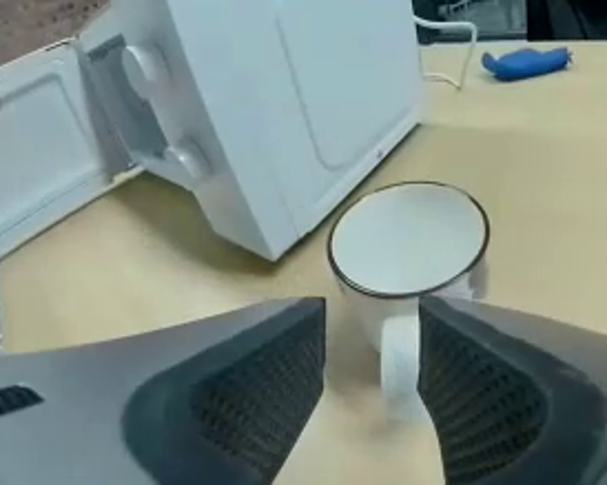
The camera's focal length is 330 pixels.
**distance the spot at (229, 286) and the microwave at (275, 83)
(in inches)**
7.0in

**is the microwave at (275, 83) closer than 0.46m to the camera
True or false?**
true

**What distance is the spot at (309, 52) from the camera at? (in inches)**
9.5in

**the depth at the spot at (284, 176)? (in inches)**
10.5in

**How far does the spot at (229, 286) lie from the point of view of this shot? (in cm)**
30.5cm

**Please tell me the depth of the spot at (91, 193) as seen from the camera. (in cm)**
56.0cm

